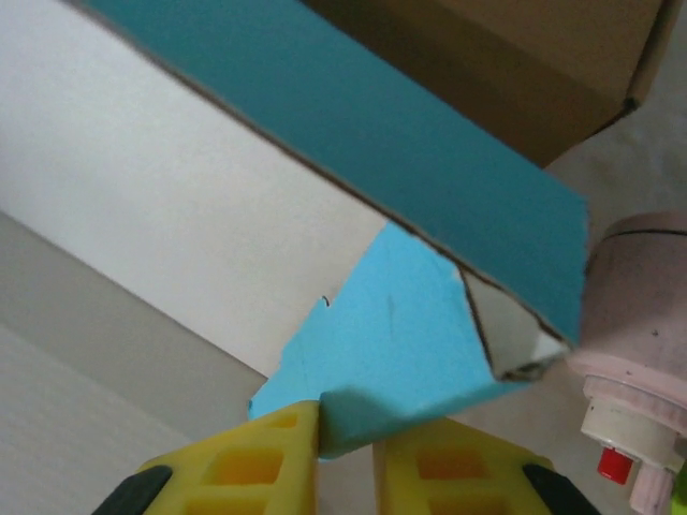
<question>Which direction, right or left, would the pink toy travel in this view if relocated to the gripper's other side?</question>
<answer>left</answer>
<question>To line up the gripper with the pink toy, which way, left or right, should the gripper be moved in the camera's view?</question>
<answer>right</answer>
